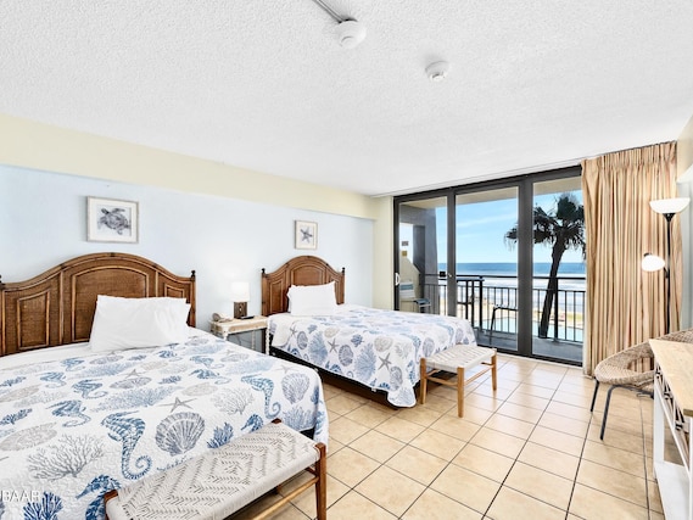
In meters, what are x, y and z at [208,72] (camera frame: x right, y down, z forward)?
(-0.83, -1.12, 1.95)

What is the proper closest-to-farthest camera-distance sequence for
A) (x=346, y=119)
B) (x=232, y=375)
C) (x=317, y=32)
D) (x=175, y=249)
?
(x=317, y=32)
(x=232, y=375)
(x=346, y=119)
(x=175, y=249)

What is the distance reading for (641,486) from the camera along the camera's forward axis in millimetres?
1991

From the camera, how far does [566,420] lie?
2801 millimetres

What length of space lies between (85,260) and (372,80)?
2801 mm

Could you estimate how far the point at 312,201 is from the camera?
475 centimetres

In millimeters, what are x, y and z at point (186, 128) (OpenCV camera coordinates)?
(-1355, -1111, 2750)

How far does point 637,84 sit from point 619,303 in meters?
2.27

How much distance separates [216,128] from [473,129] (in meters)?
2.18

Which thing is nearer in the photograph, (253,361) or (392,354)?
(253,361)

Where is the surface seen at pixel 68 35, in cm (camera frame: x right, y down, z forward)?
(-139, -112, 159)

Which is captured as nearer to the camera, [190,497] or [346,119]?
[190,497]

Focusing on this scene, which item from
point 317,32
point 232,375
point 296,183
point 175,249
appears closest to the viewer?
point 317,32

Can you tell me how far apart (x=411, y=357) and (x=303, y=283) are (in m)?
2.22

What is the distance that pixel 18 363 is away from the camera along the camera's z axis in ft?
7.37

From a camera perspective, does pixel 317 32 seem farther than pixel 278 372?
No

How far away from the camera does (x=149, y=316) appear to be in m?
2.74

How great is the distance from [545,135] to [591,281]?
174cm

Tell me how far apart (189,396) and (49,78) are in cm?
210

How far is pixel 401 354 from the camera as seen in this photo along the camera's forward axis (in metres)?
2.91

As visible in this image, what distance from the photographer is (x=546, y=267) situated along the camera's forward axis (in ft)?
14.3

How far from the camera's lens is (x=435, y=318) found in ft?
13.2

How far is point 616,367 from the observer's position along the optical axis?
2790 millimetres
